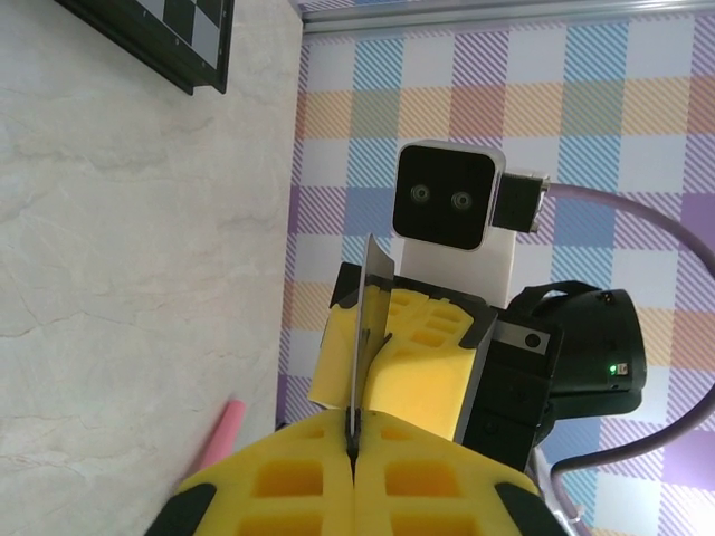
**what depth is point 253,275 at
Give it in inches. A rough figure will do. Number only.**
25

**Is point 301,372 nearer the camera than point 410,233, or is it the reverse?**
point 410,233

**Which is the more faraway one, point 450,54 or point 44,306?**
point 450,54

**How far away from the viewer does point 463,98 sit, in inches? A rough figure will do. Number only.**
29

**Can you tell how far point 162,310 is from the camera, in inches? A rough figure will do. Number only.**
18

